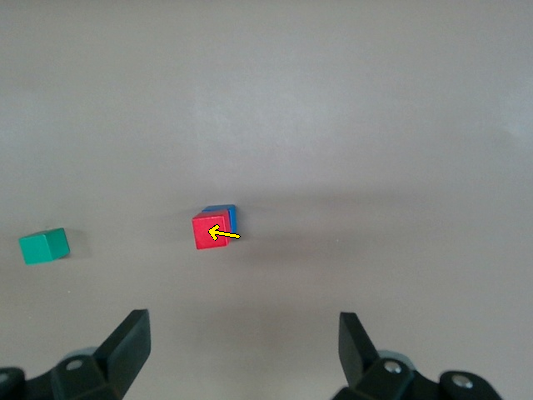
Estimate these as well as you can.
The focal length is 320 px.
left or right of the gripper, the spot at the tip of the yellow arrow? left
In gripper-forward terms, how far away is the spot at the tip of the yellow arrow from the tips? 321mm
